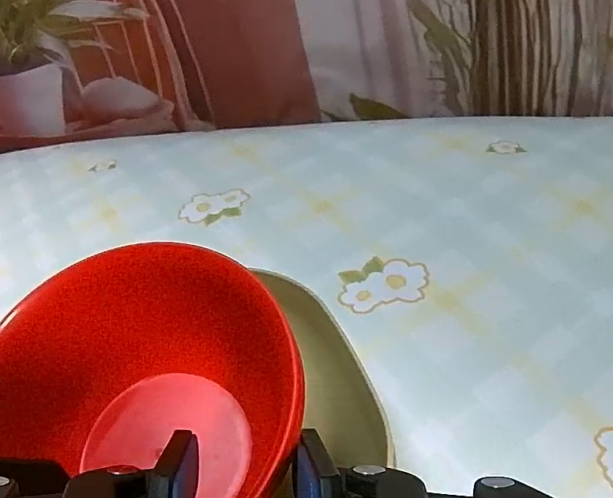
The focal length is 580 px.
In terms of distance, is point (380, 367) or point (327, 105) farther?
point (327, 105)

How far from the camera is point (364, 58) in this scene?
19.55 inches

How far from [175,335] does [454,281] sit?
15.4 cm

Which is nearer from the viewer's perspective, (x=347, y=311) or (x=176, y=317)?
(x=176, y=317)

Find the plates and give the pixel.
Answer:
(334, 369)

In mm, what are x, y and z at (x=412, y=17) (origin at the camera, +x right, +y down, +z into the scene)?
(90, -190, 457)

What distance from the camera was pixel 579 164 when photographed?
0.354 metres

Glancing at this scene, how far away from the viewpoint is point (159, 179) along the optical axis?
1.418 feet

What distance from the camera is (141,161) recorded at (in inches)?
18.30

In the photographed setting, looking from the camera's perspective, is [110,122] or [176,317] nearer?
[176,317]

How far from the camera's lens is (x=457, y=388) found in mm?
243

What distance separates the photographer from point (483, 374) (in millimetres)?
246

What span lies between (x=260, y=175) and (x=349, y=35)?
16.9cm

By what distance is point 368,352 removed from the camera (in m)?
0.268

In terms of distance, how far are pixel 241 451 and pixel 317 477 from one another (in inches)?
2.92

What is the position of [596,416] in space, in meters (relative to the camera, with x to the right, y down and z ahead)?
(0.122, 0.066, 0.217)

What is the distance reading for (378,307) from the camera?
0.948 feet

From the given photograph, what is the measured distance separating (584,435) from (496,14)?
0.343m
